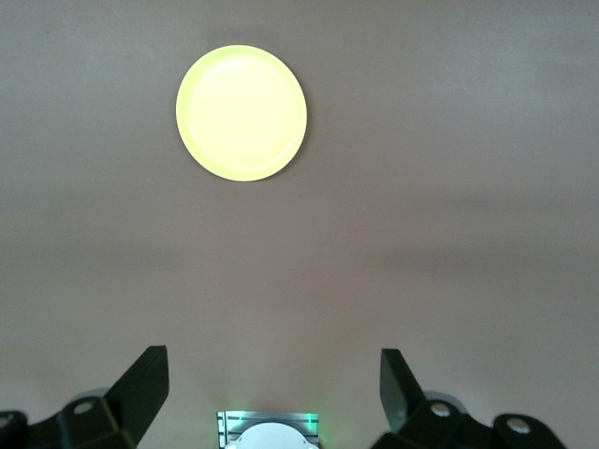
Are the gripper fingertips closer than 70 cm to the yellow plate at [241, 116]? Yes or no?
Yes.

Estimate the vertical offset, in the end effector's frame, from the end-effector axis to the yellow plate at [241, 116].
Up 17.6 cm.

